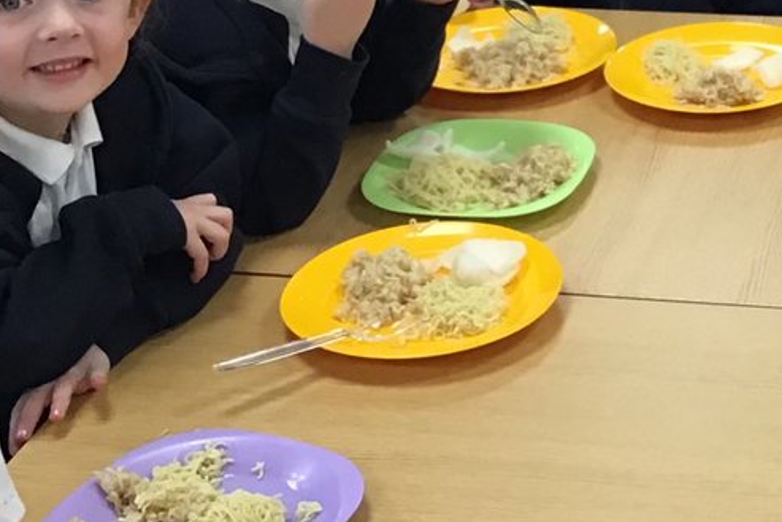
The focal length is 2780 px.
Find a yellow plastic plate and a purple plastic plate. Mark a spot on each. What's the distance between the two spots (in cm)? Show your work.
Yellow plastic plate: pixel (416, 238), depth ≈ 240.6 cm
Purple plastic plate: pixel (245, 454), depth ≈ 213.9 cm
Offset across the image ≈ 17.3 cm
Depth offset = 240.6 − 213.9 = 26.7 cm
Distance = √(offset across the image² + depth offset²) = √(17.3² + 26.7²) = 31.8 cm
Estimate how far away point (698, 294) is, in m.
2.341
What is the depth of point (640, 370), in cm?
224.2
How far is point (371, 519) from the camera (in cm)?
209.3
